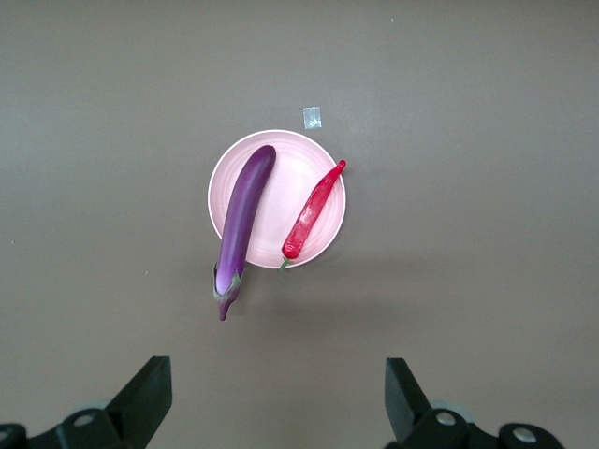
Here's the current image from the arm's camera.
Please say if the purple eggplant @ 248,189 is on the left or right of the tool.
Pretty sure it's left.
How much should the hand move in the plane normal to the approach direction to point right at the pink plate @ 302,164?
Move the gripper 0.010 meters to the right and 0.123 meters up.
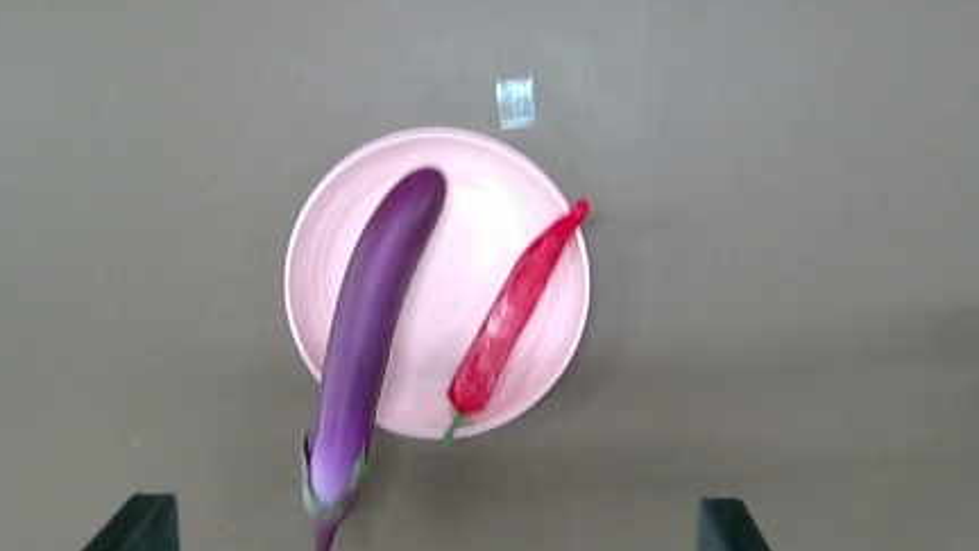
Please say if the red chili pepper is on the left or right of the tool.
Pretty sure it's right.
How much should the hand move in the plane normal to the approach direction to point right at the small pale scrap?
Move the gripper 0.024 meters to the right and 0.088 meters up.
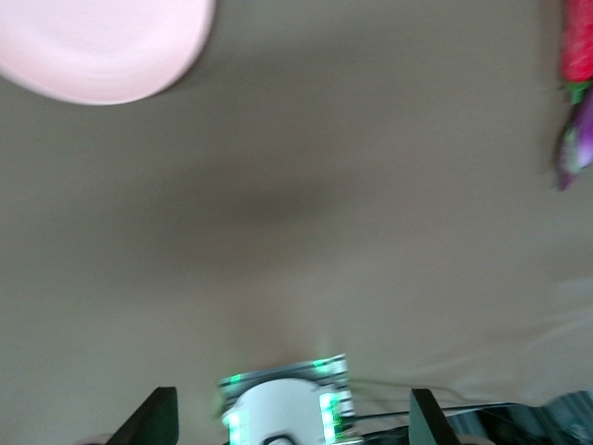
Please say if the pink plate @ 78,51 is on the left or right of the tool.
Pretty sure it's left.
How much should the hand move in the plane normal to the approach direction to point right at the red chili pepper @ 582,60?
Move the gripper 0.256 meters to the right and 0.220 meters up.
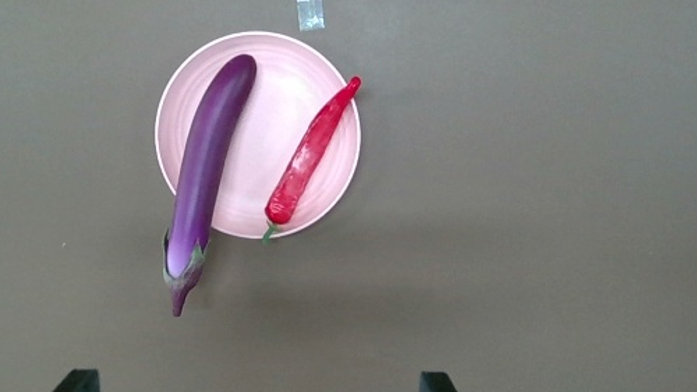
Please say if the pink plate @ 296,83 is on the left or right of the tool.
Pretty sure it's right.
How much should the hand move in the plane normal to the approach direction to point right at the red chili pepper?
Move the gripper 0.025 meters to the right and 0.060 meters up.
